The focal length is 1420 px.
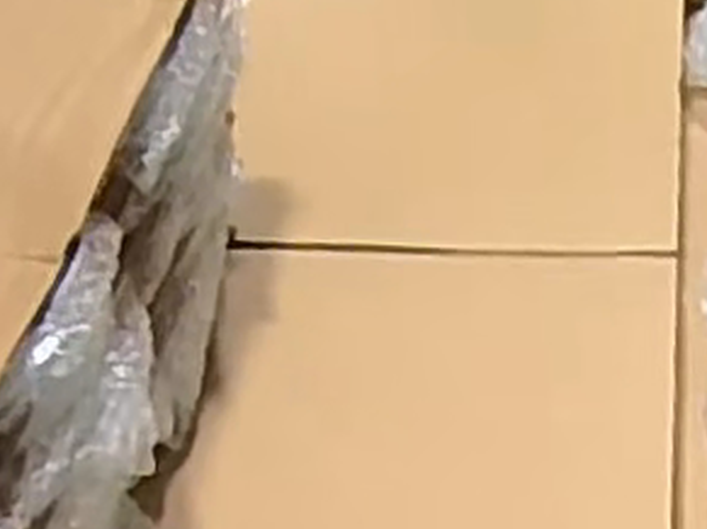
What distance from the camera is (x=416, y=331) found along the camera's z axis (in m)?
0.610

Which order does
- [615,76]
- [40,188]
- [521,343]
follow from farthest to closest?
[615,76] > [521,343] > [40,188]

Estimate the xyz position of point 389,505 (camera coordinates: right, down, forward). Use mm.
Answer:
(14, 91, 543)

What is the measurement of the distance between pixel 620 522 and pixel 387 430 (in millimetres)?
102

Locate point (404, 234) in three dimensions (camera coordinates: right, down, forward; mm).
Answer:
(23, -14, 652)

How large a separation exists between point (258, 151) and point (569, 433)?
222 millimetres

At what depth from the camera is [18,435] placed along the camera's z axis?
0.417m

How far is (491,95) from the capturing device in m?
0.719

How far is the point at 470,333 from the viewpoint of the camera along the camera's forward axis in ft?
1.986

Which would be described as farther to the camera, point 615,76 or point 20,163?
point 615,76

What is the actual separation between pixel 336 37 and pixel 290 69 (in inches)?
1.42

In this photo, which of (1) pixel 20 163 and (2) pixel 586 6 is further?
(2) pixel 586 6

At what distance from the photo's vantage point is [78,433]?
0.445 meters

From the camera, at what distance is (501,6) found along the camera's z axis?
2.516 ft

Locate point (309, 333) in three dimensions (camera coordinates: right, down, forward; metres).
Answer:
(-0.018, 0.029, 0.605)

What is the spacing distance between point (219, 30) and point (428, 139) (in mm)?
170

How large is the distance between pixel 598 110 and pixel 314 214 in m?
0.153

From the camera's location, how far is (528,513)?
1.759 ft

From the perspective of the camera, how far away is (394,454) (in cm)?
56.1

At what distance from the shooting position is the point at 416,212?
66.1cm

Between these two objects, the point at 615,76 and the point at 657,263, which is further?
the point at 615,76

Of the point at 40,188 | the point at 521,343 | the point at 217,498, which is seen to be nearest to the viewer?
the point at 40,188

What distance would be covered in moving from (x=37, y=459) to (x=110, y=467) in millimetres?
33
